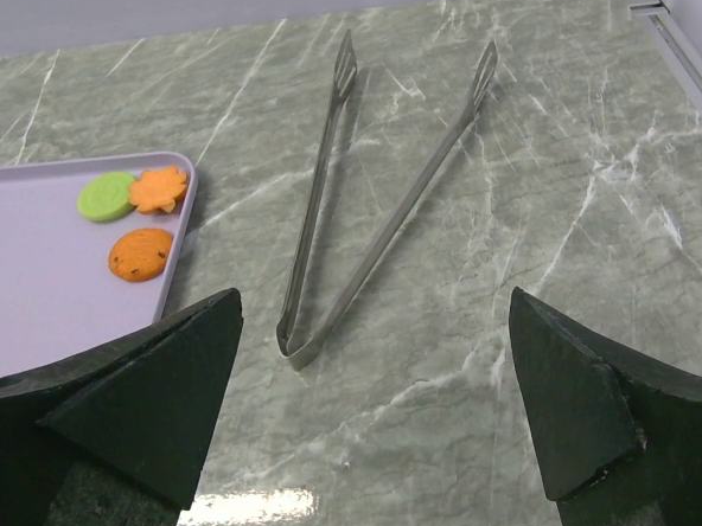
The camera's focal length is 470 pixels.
- The orange cookie at <138, 256> - right of the hand or not?
A: No
B: Yes
- A
- Could you estimate how far the green cookie at <103, 199> is from the fingertips of the gripper?
A: 107.2 centimeters
B: 27.6 centimeters
C: 54.4 centimeters
- B
- Is the lilac tray at <64, 306> left or right of the robot hand?
A: left
B: right
- A
- 7 centimeters forward along the gripper axis — would that still leave it short of the orange cookie at <138, 256>?
A: No
B: Yes
- B
- In the approach direction, what's the distance between the fingertips and the lilac tray at <64, 306>?
A: 7.5 centimeters
B: 12.5 centimeters
C: 21.0 centimeters
- A
